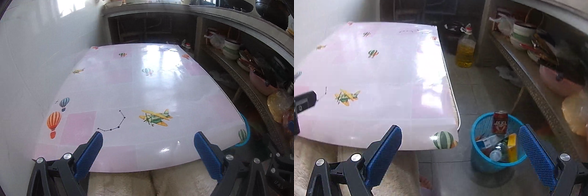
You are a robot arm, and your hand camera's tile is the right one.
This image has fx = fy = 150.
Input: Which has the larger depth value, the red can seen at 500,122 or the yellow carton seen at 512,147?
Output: The red can
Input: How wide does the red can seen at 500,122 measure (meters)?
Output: 0.06 m
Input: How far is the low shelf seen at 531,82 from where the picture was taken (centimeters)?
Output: 58 cm
